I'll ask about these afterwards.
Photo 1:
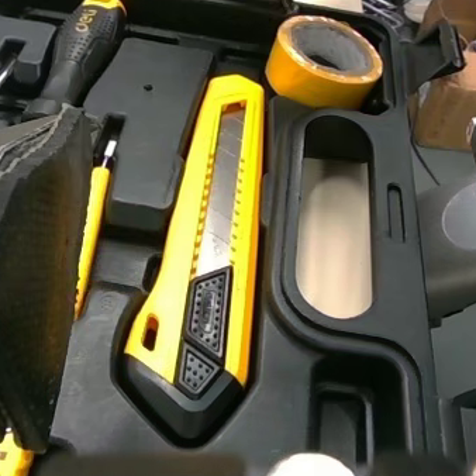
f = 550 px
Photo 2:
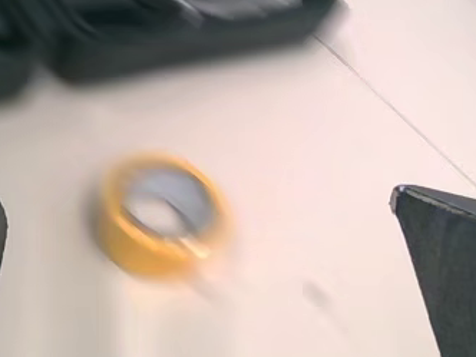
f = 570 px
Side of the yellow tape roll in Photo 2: left.
